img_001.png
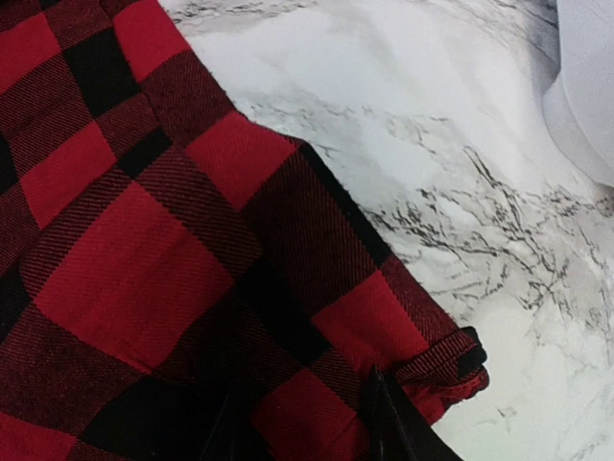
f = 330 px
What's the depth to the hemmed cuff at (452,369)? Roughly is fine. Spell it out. four inches
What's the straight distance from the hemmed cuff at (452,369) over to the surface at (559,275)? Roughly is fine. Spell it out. three inches
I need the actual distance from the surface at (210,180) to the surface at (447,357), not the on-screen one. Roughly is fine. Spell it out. four inches
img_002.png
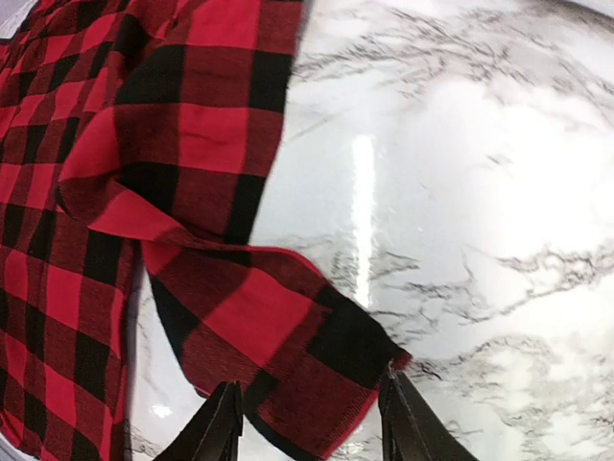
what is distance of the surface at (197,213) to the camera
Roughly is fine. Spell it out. seven inches
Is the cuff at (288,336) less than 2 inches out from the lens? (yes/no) no
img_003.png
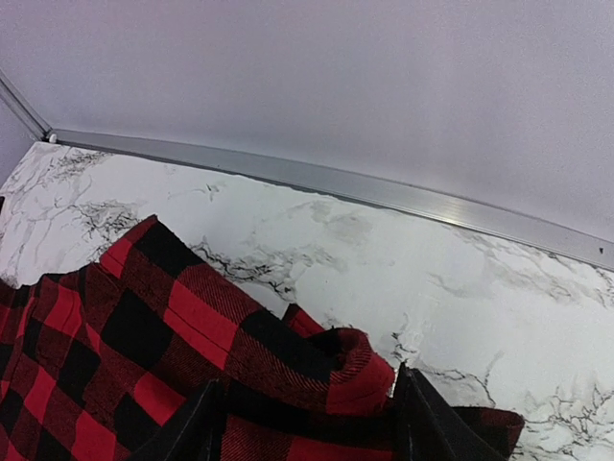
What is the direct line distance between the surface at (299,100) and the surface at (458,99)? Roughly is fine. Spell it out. four inches
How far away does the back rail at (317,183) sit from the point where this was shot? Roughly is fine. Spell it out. nine inches
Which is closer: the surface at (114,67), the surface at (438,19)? the surface at (438,19)
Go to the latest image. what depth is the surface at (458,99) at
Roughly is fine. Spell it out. six inches
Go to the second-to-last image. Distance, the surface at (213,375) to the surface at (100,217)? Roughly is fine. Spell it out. four inches
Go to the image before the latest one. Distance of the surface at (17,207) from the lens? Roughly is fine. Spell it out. nine inches
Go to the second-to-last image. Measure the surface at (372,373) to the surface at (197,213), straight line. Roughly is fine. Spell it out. five inches
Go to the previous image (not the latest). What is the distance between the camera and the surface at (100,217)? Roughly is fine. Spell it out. six inches
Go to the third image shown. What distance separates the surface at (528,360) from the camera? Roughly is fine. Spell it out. five inches
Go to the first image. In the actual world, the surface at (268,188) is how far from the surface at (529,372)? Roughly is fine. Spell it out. five inches
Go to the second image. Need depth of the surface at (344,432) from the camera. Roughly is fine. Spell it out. five inches
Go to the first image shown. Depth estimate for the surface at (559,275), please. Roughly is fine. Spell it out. five inches
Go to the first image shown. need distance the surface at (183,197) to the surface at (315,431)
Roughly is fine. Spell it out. three inches
